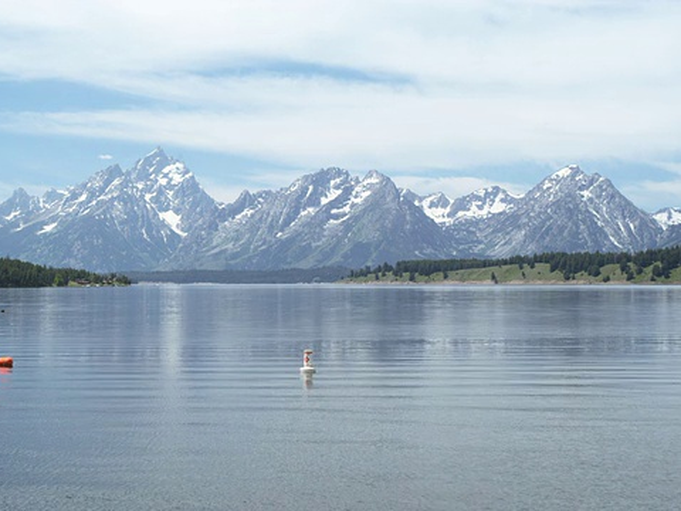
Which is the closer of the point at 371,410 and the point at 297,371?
the point at 371,410

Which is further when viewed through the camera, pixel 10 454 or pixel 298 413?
pixel 298 413

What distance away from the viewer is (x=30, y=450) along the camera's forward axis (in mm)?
39772

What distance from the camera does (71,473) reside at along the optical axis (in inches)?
1397

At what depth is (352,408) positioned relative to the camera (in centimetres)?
5347

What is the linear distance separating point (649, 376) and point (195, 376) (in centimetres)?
3658

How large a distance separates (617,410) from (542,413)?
4813 millimetres

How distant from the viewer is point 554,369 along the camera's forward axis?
7587cm

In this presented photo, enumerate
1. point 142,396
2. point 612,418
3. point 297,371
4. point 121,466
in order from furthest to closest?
point 297,371
point 142,396
point 612,418
point 121,466

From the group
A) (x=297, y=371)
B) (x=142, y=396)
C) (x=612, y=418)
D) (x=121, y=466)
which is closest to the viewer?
(x=121, y=466)

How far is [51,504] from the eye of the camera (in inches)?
1217

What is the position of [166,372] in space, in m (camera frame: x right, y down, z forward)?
(-14.96, 10.08, 74.62)

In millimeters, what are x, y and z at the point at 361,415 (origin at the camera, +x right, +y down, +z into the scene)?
(1184, 9241, 50580)

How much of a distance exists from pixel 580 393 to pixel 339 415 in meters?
18.9

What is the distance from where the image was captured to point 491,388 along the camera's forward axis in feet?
208

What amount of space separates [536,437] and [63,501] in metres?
23.2

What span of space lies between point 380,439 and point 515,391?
2097cm

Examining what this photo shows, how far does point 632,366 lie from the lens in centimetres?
7897

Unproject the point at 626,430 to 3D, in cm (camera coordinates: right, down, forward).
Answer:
(1470, 902, 4549)

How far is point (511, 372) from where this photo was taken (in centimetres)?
7384

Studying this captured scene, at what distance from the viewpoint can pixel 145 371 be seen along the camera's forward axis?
75.9m

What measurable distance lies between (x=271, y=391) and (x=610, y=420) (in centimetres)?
2371
